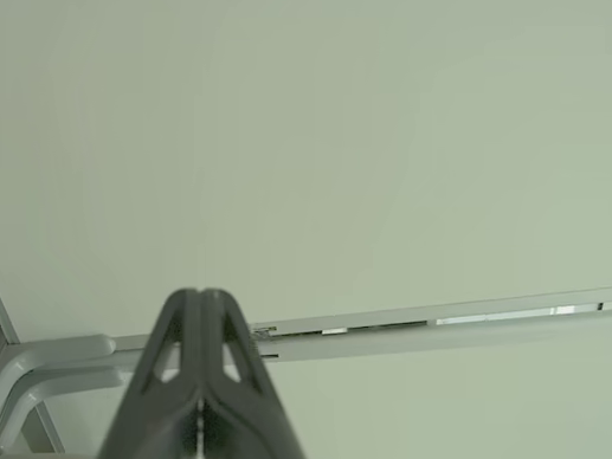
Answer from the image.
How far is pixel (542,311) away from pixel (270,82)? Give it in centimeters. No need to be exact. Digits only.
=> 54
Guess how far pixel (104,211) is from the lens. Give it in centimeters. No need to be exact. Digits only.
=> 78
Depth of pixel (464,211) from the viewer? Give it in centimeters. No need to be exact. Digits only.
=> 84
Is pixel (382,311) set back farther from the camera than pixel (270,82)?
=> yes
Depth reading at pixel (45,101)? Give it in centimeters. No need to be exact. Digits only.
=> 70
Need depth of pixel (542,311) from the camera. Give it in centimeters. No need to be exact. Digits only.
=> 95
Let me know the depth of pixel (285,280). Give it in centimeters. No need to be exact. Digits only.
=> 87
